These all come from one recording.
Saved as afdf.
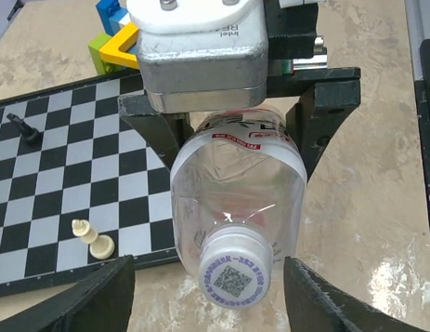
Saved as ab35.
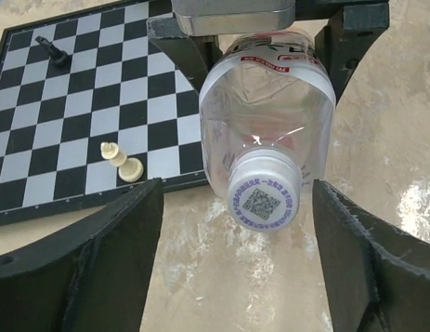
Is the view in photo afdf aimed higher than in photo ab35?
yes

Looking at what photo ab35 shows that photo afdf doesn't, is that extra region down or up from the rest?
down

